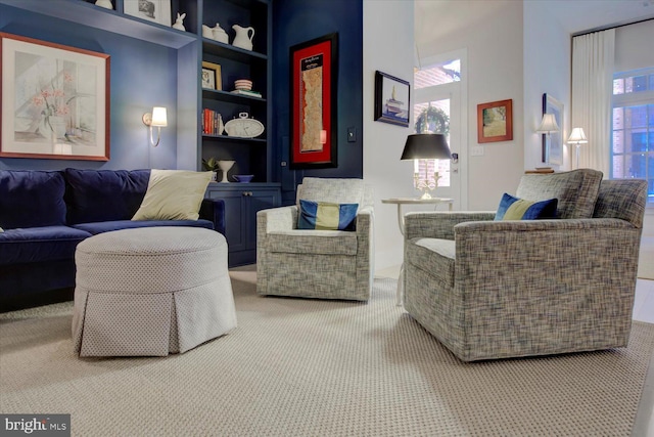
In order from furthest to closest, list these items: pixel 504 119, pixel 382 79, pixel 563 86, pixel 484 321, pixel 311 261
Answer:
pixel 563 86
pixel 504 119
pixel 382 79
pixel 311 261
pixel 484 321

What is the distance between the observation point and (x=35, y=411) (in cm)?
129

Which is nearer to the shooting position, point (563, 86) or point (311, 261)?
point (311, 261)

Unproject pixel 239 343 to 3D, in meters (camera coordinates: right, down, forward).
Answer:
(-0.40, 0.57, 1.90)

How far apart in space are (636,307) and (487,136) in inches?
118

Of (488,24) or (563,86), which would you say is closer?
(488,24)

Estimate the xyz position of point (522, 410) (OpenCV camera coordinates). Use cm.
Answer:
(62, 61, 131)

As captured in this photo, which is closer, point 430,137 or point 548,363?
point 548,363

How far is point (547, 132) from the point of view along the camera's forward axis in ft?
17.1

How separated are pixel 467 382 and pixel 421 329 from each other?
60cm

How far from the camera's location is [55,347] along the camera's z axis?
183 cm

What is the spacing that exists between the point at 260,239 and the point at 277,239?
0.13 m

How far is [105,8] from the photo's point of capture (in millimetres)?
3072

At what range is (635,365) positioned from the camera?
1.67 meters

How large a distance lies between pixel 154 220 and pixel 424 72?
4.38 metres

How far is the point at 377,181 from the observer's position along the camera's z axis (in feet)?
12.1

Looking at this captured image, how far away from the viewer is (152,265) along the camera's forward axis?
5.63 ft

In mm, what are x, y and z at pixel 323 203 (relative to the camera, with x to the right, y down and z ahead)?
(-26, -112, 3006)

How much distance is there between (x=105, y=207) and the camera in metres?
3.02

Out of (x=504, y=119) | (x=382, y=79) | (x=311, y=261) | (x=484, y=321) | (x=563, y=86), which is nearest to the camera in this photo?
(x=484, y=321)

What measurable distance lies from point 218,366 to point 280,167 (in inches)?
110

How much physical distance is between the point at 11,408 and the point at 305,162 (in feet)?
9.80

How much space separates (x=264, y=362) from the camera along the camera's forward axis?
1.68m
